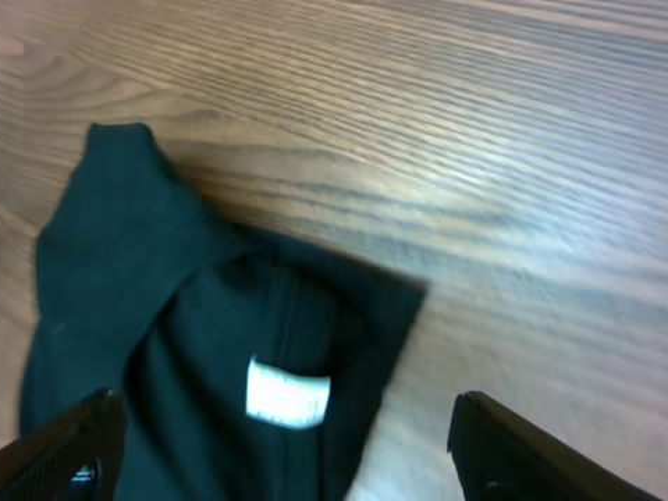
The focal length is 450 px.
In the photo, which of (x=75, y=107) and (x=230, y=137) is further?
(x=75, y=107)

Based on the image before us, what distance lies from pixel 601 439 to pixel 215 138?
258 millimetres

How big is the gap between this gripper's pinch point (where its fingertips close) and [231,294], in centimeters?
9.7

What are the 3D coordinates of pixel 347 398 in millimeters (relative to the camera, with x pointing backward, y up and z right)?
(-224, -73, 6)

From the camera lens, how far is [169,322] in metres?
0.189

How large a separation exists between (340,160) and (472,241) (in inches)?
3.25

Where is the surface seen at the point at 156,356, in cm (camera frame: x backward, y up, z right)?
(-18.6, -4.6, -7.6)

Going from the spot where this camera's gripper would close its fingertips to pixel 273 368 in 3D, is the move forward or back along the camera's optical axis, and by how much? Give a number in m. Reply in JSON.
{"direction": "forward", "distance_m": 0.093}

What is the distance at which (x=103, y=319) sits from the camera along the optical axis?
0.190m

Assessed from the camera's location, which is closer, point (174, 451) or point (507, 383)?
point (174, 451)

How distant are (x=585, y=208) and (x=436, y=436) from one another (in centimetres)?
13.3

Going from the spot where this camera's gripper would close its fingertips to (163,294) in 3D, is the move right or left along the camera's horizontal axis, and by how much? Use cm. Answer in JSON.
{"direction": "left", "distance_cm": 6.2}

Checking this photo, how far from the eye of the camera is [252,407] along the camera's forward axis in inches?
7.65

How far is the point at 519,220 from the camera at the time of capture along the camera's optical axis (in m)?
0.231

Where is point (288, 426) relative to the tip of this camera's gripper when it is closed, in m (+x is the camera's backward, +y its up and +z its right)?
(-0.104, -0.043, -0.010)

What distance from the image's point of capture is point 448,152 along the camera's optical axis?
240mm

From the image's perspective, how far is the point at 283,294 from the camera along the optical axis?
19.1 centimetres

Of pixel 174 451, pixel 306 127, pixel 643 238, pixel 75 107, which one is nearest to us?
pixel 174 451

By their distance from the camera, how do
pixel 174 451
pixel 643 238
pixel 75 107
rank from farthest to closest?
1. pixel 75 107
2. pixel 643 238
3. pixel 174 451

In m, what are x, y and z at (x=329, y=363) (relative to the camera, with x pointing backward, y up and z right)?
(-0.207, -0.052, -0.003)

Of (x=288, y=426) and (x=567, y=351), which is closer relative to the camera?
(x=288, y=426)

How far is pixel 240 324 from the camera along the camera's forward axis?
0.186 metres

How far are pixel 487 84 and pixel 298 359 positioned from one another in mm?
166

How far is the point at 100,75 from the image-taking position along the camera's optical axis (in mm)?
301

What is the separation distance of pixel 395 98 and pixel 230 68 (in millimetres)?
105

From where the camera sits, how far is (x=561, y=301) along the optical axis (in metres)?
0.225
